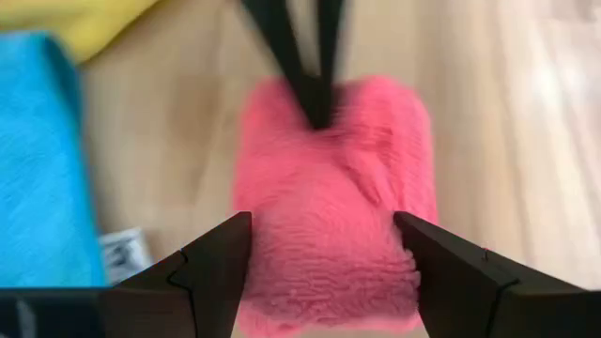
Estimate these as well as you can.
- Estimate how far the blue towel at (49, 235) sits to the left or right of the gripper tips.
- left: 11.6 centimeters
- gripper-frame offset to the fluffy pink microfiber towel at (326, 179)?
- left: 0.2 centimeters, up: 1.6 centimeters, forward: 0.2 centimeters
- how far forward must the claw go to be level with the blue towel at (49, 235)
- 1.3 centimeters
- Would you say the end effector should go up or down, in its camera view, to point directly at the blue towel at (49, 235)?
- down
